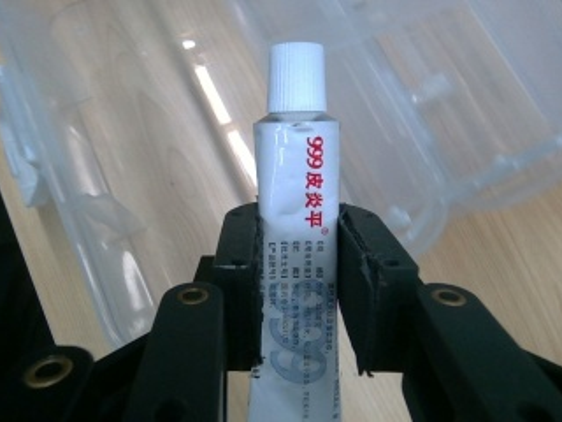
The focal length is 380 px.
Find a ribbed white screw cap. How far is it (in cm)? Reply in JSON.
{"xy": [295, 94], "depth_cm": 9.5}
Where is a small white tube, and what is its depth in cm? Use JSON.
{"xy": [295, 134], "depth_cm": 9.2}
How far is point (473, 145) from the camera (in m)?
0.324
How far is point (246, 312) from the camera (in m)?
0.076
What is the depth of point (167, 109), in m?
0.312
